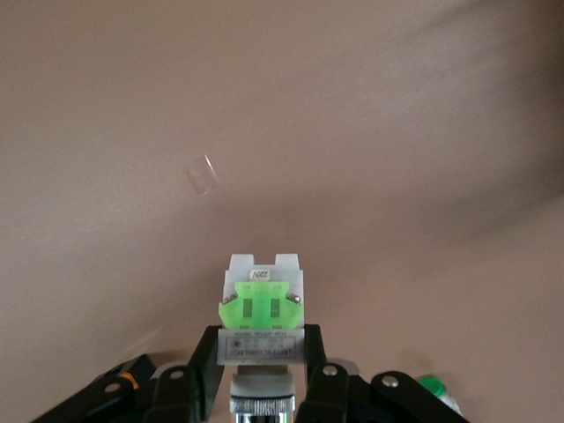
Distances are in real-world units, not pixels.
Operator: Kindly provide the distance between the point at (91, 237) and the point at (329, 387). Reply in plain English.
Robot: The vector from the point at (91, 237) to the point at (329, 387) has a length of 0.301 m.
Operator: Which is at less depth: the point at (454, 188) or the point at (91, 237)? Reply in plain English.
Robot: Of the point at (454, 188) and the point at (91, 237), the shallower in depth is the point at (454, 188).
Operator: Which sits closer to the camera, the point at (154, 163) or the point at (329, 387), in this frame? Reply in plain English.
Robot: In the depth comparison of the point at (154, 163) and the point at (329, 387), the closer one is the point at (329, 387).
Operator: How far away from the viewer does the point at (522, 311) sit? Reply in plain English.
Robot: The distance from the camera to the point at (522, 311) is 0.291 m.
Operator: Which one's nearer, the point at (37, 239) or the point at (197, 49)? Reply in plain English.
Robot: In the depth comparison of the point at (37, 239) and the point at (197, 49), the closer one is the point at (197, 49).
